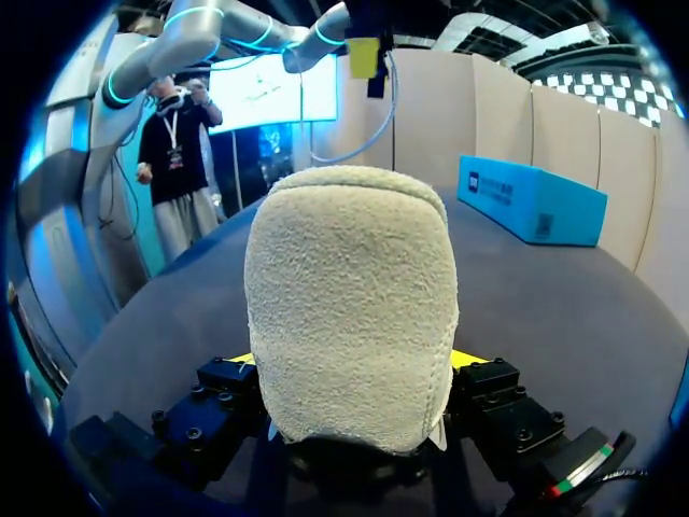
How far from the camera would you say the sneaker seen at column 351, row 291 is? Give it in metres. About 0.053 m
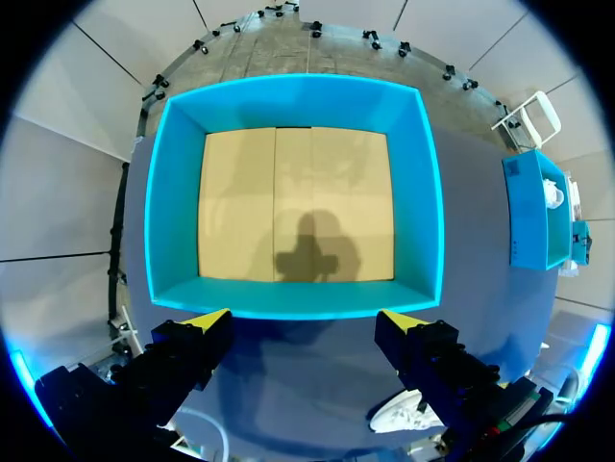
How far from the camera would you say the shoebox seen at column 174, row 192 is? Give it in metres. About 0.261 m
